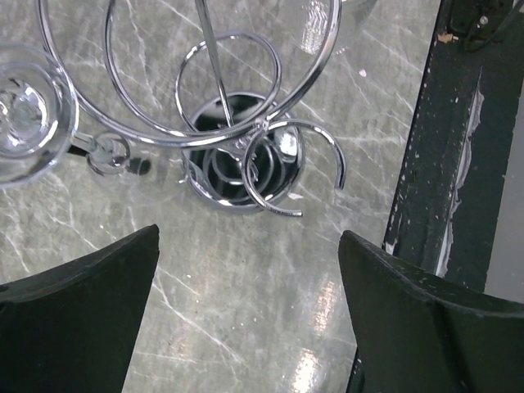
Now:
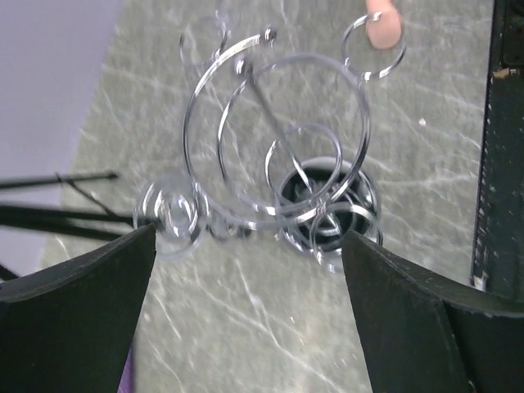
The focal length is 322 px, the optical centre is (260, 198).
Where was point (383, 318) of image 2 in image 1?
on the gripper
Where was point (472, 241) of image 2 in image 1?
[390, 208]
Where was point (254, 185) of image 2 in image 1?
[161, 112]
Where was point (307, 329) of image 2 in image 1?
[205, 288]
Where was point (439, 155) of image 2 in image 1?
[373, 113]
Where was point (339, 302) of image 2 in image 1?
[246, 260]
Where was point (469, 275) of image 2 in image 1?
[382, 241]
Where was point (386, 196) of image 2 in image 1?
[314, 148]
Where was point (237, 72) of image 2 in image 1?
out of view
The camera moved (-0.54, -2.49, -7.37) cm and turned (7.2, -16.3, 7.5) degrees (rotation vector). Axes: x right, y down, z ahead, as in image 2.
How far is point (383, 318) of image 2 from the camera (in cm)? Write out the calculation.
Same point in image 1: it moves with the camera, so can't triangulate
Depth: about 9.8 cm
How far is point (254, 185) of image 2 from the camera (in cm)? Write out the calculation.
Same point in image 1: (161, 112)
Lens distortion: small
Corrected for the turn = (161, 112) rotated by (-7.2, 16.3, -7.5) degrees = (250, 164)
Parallax in y = 164 - 185 = -21 px
Pixels from centre = 164 - 198 = -34 px
Depth = (focal length * move down - pixels from centre * move ahead) / parallax = (322 * (-2.49) - (-34) * (-7.37)) / (-21) = (-801.78 - 250.58) / (-21) = -1052.36 / (-21) = 50.1 cm
